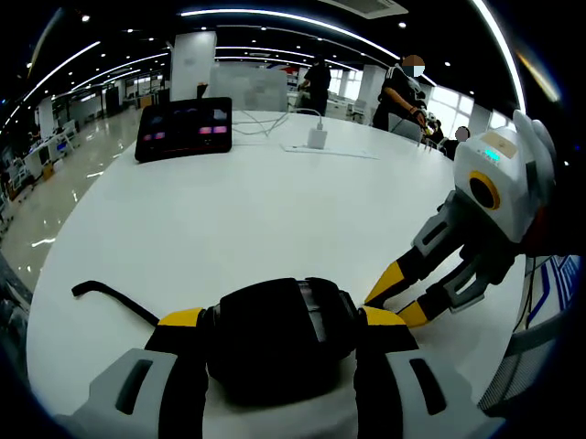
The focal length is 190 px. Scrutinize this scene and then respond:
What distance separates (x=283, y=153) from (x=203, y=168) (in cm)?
19.0

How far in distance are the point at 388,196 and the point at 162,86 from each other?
5116 millimetres

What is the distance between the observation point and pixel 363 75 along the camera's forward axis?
15.196 feet

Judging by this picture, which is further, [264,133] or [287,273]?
[264,133]

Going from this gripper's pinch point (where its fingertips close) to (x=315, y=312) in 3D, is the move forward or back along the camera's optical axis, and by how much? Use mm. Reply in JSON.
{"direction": "back", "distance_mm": 34}

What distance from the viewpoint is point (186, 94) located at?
3232mm

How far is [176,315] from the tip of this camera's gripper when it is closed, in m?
0.072

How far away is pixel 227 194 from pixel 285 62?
6.787 m

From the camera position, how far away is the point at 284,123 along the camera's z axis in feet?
2.282

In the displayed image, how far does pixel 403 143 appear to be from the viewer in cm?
96.4

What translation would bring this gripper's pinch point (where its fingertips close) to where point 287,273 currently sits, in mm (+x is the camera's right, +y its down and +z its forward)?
(-3, -6, 76)

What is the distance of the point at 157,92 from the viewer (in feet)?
10.022

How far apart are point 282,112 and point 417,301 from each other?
1039mm

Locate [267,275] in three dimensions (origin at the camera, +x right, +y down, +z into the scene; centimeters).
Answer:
(-1.9, 5.3, 18.6)

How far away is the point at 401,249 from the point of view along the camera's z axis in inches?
9.42

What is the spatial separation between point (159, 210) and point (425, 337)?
1.197 ft

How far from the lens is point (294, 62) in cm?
464.8

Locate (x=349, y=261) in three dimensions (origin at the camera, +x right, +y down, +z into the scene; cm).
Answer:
(7.2, 4.5, 21.5)

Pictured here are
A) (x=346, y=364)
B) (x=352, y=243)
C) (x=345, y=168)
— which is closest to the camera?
(x=346, y=364)

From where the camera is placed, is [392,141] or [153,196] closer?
[153,196]

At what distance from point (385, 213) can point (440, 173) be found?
667mm

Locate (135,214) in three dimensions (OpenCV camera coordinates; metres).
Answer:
(-0.219, -0.011, 0.215)

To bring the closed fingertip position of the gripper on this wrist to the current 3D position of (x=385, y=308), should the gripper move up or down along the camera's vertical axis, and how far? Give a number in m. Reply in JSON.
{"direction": "down", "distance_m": 0.031}

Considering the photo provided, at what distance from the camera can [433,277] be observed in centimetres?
20.3

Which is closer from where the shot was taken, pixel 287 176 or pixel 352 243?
pixel 352 243

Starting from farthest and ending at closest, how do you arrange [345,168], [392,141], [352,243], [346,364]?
[392,141]
[345,168]
[352,243]
[346,364]

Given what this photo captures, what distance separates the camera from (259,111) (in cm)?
89.8
